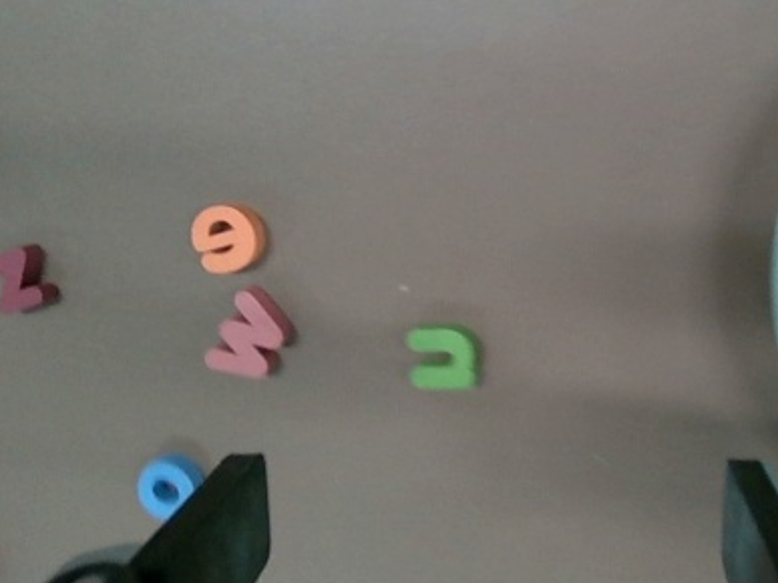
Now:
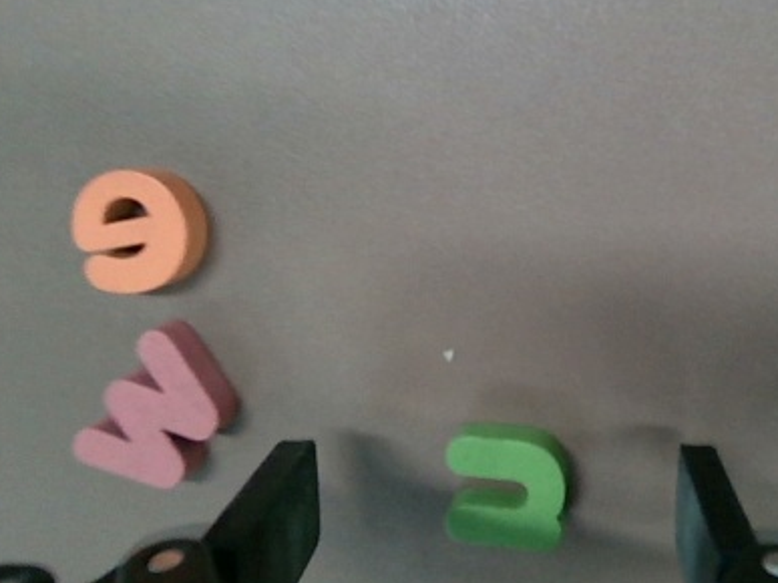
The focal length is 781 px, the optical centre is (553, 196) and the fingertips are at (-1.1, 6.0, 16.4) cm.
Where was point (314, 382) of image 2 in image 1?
[333, 311]
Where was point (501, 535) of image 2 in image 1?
[441, 382]
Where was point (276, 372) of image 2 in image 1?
[311, 308]
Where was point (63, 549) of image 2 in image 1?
[204, 420]
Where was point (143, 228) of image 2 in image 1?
[231, 236]
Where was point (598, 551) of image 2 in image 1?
[497, 388]
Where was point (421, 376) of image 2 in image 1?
[391, 301]
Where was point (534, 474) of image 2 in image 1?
[457, 348]
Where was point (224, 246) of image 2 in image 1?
[276, 242]
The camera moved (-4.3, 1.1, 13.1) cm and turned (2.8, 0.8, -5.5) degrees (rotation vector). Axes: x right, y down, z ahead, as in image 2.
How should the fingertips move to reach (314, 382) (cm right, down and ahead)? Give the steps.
In image 1: (333, 311)
Lens distortion: small
Without the rotation = (333, 311) rotated by (-2.8, -0.8, 5.5) degrees = (307, 328)
Disparity in y = 328 - 382 = -54 px
Pixels from centre = 328 - 196 = 132 px
Depth = (focal length * move down - pixels from centre * move ahead) / disparity = (781 * 1.1 - 132 * 13.1) / (-54) = (859.1 - 1729.2) / (-54) = -870.1 / (-54) = 16.1 cm
Right of the camera = (x - centre x) * depth / focal length = (314 - 553) * 16.1 / 781 = -4.9 cm
Down from the camera = (y - centre y) * depth / focal length = (382 - 196) * 16.1 / 781 = 3.8 cm
From the fingertips = (right, down, depth) - fingertips = (-4.9, 3.8, 16.1) - (-1.1, 6.0, 16.4) = (-3.8, -2.2, -0.3) cm
If I closed now, would that point be between the fingertips? no
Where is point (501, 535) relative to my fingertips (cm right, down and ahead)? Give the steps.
In image 1: (441, 382)
Lens distortion: small
Without the rotation = (441, 382) rotated by (-2.8, -0.8, 5.5) degrees = (409, 411)
Disparity in y = 411 - 535 = -124 px
Pixels from centre = 411 - 196 = 215 px
Depth = (focal length * move down - pixels from centre * move ahead) / disparity = (781 * 1.1 - 215 * 13.1) / (-124) = (859.1 - 2816.5) / (-124) = -1957.4 / (-124) = 15.8 cm
Right of the camera = (x - centre x) * depth / focal length = (501 - 553) * 15.8 / 781 = -1.1 cm
Down from the camera = (y - centre y) * depth / focal length = (535 - 196) * 15.8 / 781 = 6.9 cm
From the fingertips = (right, down, depth) - fingertips = (-1.1, 6.9, 15.8) - (-1.1, 6.0, 16.4) = (0.0, 0.9, -0.6) cm
If I closed now, would that point be between the fingertips? yes
